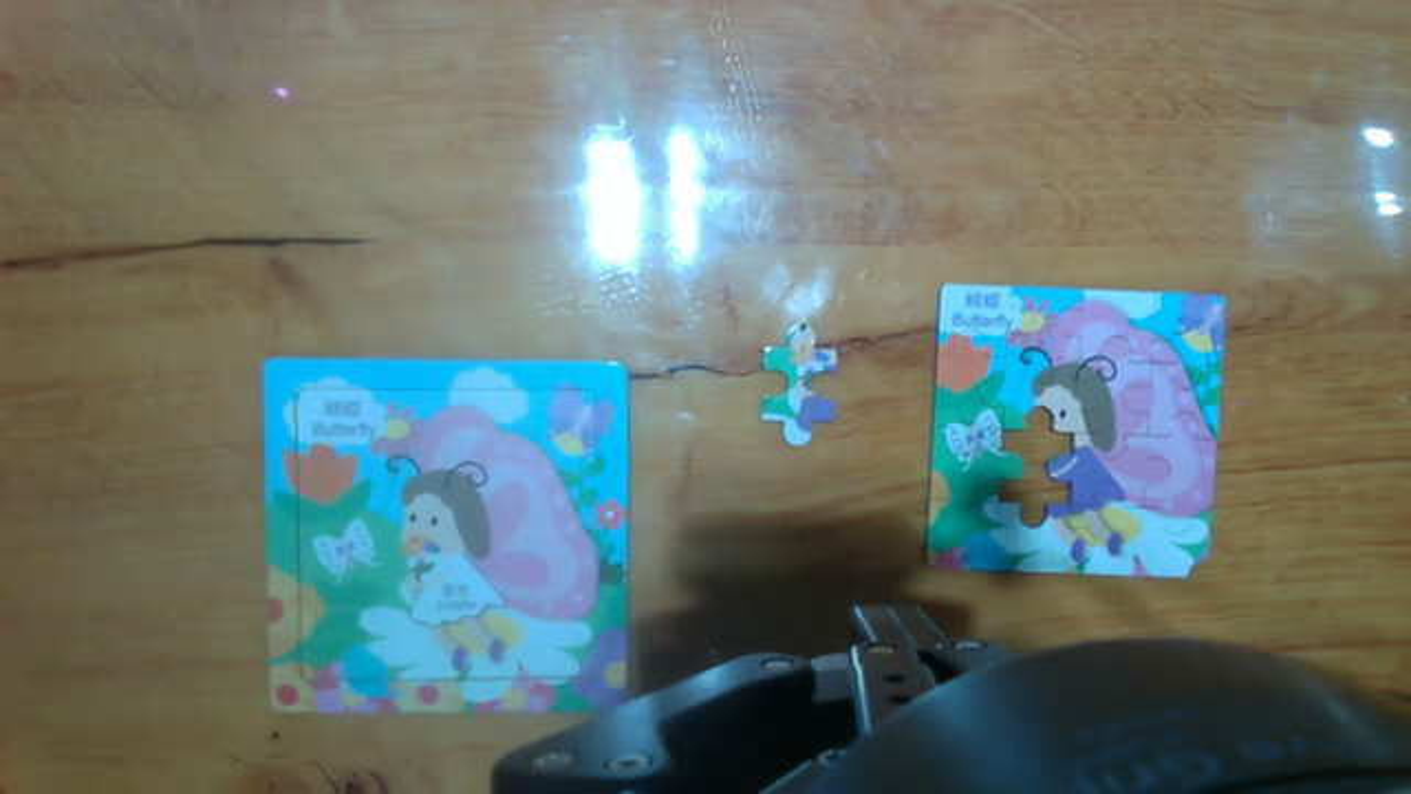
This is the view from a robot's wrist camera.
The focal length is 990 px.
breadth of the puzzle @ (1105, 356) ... 0.121 m
